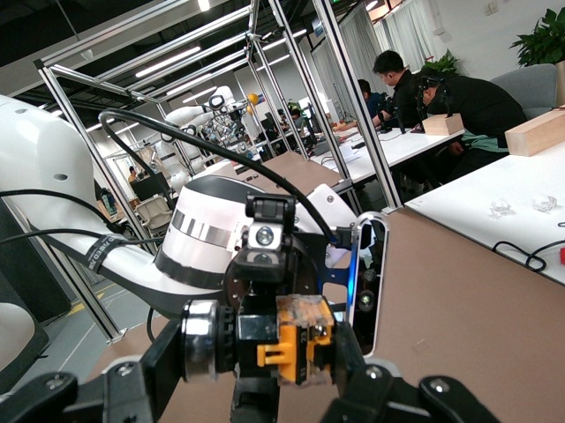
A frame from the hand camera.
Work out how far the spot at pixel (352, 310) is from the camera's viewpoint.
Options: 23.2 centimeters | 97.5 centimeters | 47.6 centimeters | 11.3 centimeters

23.2 centimeters

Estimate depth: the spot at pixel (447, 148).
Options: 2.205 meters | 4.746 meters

2.205 meters

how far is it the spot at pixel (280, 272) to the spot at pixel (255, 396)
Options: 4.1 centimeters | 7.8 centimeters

7.8 centimeters

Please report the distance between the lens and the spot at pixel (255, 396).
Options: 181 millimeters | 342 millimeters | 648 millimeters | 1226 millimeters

181 millimeters

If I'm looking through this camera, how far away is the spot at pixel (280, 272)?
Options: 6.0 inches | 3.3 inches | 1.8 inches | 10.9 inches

6.0 inches

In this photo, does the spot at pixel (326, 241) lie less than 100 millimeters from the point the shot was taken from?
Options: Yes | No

No

